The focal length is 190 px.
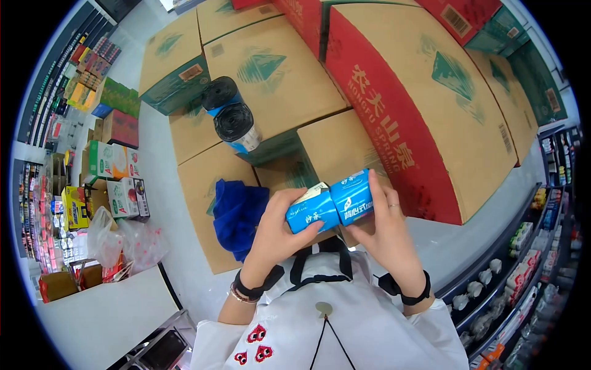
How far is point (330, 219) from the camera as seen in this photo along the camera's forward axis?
11.97 inches

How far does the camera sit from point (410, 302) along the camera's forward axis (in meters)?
0.26

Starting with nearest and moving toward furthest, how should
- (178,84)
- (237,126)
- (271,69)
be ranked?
(237,126) → (271,69) → (178,84)

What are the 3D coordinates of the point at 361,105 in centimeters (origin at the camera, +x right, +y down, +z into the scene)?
(12.1, -16.1, 32.9)

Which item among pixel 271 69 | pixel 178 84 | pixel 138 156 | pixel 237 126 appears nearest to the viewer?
pixel 237 126

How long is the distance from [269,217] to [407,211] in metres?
0.27

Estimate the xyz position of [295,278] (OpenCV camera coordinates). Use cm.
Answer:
(-0.9, 22.3, 43.5)

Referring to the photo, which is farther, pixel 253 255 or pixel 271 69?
pixel 271 69

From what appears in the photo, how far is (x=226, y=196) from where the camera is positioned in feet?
1.64

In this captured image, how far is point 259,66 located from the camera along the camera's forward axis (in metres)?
0.38

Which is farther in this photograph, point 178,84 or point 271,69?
point 178,84

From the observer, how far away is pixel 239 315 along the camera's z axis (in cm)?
29.7

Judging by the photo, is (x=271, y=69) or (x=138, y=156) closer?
(x=271, y=69)

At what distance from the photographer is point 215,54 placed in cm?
38.8

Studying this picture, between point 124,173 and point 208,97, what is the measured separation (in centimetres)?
179.0

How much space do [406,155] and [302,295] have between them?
30.0 centimetres

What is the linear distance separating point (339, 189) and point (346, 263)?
261mm

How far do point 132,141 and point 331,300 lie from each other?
2228mm

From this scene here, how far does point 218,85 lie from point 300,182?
334mm

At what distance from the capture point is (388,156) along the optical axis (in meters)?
0.33

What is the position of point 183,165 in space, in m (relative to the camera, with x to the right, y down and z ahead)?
(-0.388, -0.078, 0.548)

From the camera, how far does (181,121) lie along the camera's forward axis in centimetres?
55.9

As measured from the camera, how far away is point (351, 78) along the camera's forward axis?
0.30 m
